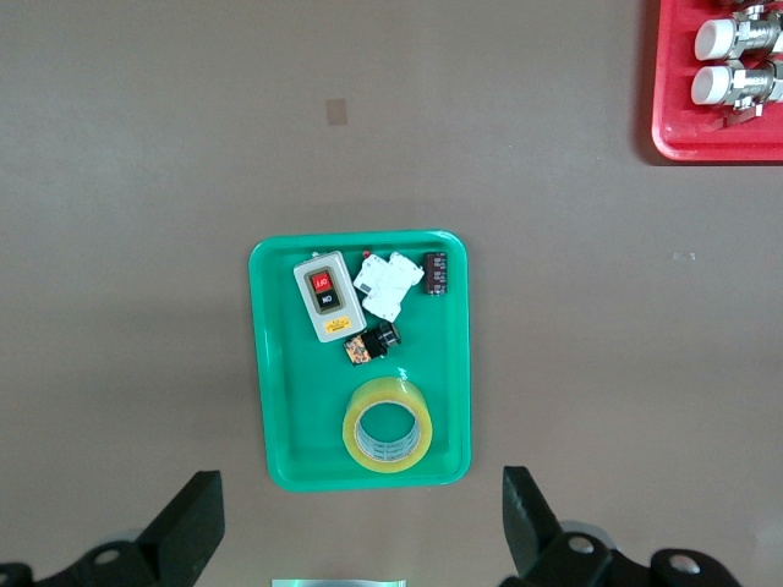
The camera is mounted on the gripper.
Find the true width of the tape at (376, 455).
0.106 m wide.
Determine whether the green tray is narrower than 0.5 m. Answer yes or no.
Yes.
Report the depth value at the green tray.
I'd estimate 0.621 m.
